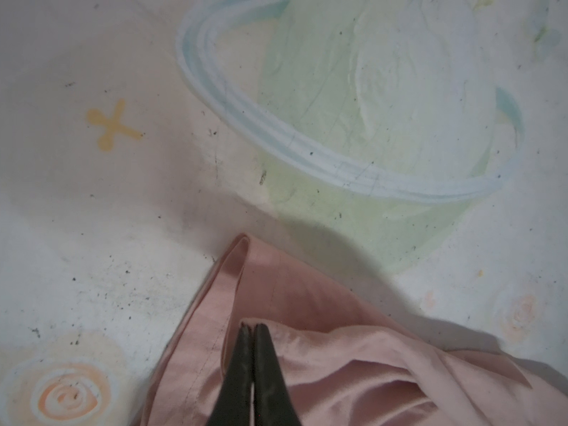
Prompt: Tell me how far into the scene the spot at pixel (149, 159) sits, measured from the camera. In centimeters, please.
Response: 11.2 cm

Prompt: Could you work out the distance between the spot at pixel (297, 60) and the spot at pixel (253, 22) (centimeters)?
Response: 3.0 cm

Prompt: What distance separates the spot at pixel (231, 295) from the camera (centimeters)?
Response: 14.0 cm

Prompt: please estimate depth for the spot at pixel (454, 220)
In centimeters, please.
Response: 21.1 cm

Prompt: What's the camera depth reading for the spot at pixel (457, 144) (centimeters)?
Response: 19.8 cm

